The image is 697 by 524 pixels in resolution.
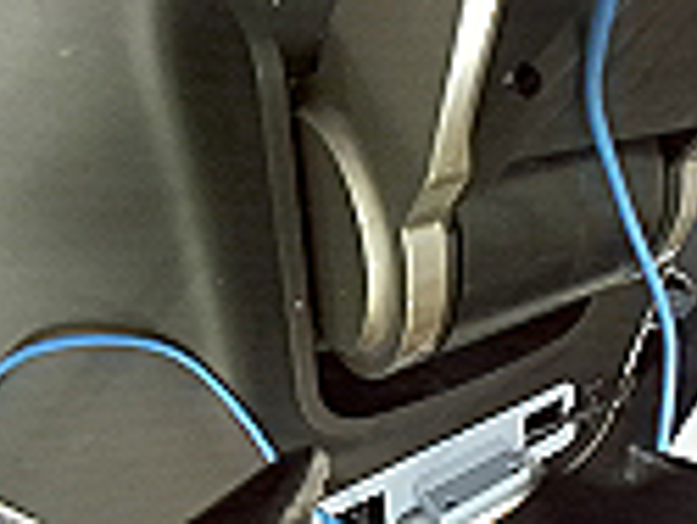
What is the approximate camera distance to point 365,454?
0.919 ft

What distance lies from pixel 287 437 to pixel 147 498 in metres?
0.07

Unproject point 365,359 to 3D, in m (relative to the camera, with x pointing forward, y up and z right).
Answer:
(0.195, -0.038, 0.007)

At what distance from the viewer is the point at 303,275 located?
0.21 m

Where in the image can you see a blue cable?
[621, 181]

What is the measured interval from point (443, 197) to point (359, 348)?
70 millimetres

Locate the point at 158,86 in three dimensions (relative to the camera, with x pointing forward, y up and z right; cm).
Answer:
(20.2, 6.9, -7.4)

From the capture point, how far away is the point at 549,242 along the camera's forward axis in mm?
186

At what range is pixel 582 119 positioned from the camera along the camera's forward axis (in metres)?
0.15

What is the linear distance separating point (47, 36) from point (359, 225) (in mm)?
131

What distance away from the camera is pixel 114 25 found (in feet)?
0.64

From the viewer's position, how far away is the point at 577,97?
0.14 metres

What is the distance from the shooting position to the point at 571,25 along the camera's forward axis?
0.381 ft

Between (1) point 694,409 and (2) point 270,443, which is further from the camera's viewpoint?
(1) point 694,409

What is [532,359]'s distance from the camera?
29.4 cm

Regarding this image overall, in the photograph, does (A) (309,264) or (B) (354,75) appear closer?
(B) (354,75)

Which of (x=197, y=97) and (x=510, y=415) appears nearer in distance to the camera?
(x=197, y=97)

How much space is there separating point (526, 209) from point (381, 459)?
179 millimetres
